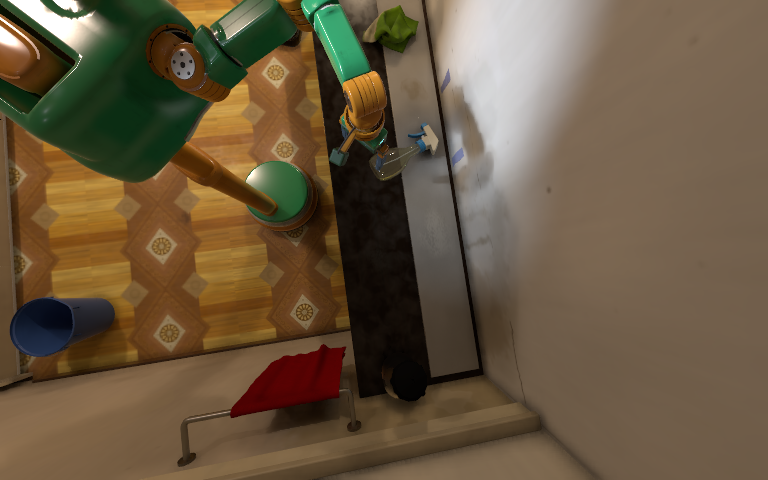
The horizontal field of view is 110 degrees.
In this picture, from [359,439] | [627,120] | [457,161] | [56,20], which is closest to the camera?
[627,120]

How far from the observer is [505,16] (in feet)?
1.69

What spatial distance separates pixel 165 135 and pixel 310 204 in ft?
3.36

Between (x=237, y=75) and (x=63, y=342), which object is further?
(x=63, y=342)

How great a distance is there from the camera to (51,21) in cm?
40.6

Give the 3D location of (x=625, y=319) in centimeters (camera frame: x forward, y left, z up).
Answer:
(35.6, -31.9, -10.5)

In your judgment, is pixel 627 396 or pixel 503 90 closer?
pixel 627 396

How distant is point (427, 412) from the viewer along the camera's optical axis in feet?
2.27

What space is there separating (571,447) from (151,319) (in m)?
2.02

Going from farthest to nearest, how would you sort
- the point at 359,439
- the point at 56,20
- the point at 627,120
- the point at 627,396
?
the point at 359,439, the point at 56,20, the point at 627,396, the point at 627,120

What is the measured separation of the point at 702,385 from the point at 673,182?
214mm

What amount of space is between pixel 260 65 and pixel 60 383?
207.3 centimetres

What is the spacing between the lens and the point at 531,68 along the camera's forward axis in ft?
1.52

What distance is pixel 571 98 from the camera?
39.3 centimetres

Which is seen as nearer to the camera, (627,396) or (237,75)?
(627,396)

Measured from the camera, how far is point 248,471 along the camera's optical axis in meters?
0.52

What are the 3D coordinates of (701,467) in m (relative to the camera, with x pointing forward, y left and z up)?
(0.292, -0.344, -0.247)

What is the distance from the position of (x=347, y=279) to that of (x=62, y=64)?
68.9 centimetres

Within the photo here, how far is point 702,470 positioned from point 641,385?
84mm

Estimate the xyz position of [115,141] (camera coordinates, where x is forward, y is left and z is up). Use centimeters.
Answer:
(47.6, 47.5, 17.4)

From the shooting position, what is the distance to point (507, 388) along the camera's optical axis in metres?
0.70

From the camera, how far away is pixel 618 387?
14.95 inches

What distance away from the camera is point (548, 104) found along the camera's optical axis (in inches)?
17.23
